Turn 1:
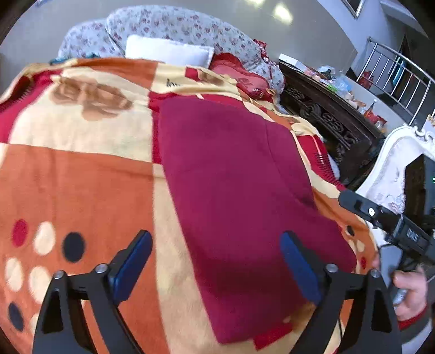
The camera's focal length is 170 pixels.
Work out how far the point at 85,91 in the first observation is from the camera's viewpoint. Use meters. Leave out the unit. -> 0.219
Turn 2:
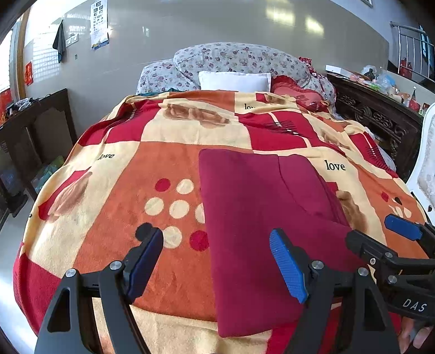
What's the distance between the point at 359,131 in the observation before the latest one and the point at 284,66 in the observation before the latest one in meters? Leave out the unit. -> 0.785
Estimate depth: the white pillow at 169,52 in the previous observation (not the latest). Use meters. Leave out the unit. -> 0.570
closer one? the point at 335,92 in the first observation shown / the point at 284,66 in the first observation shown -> point at 335,92 in the first observation shown
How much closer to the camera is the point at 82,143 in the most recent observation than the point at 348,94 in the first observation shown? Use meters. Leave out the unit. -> 0.587
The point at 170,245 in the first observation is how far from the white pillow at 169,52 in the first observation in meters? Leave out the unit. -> 0.741
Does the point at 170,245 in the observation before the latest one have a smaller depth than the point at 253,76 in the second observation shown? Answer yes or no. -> yes
